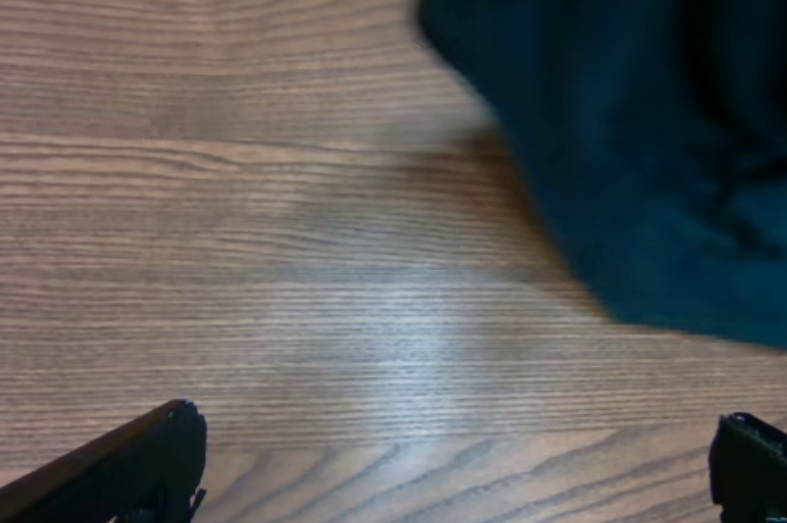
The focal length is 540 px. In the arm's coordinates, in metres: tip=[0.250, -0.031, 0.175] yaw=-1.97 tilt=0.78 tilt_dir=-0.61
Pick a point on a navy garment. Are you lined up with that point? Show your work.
Navy garment: at (734, 217)
Spot straight below the gripper: (386, 415)
Error right in the image ≈ 0.206 m
Error up in the image ≈ 0.116 m
Image right, in the arm's axes = (cos(yaw), sin(yaw)) = (cos(-1.97), sin(-1.97)) = (-0.389, -0.921)
Image up, in the arm's axes = (-sin(yaw), cos(yaw)) = (0.921, -0.389)
Move = error right × image right + error up × image up = 0.206 × (-0.389, -0.921) + 0.116 × (0.921, -0.389) = (0.027, -0.235) m
Goal = tip + move = (0.250, -0.031) + (0.027, -0.235) = (0.277, -0.266) m
Distance to move = √(0.027² + (-0.235)²) = 0.237 m
Lined up (within 0.02 m)? 0.237 ≥ 0.02, so no
